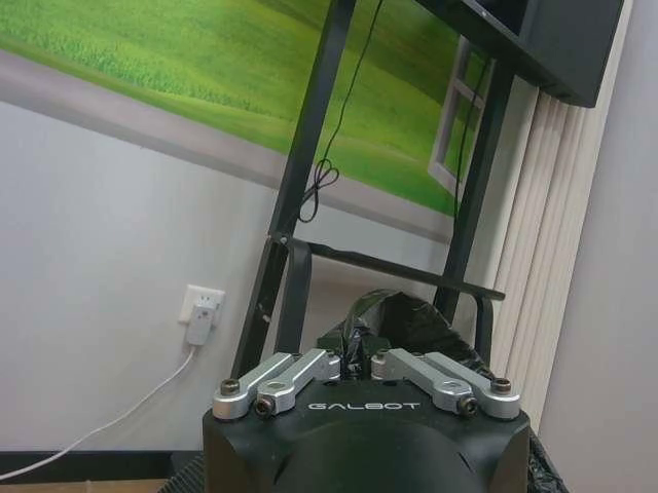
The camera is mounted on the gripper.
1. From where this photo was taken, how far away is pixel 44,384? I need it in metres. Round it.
about 0.78 m
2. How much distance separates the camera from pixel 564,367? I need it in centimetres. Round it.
about 127 cm
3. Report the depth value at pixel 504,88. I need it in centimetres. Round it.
about 109 cm
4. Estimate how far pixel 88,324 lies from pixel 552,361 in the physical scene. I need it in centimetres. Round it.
about 129 cm
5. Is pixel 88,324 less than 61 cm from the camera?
nope
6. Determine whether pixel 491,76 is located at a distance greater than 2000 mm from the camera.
nope
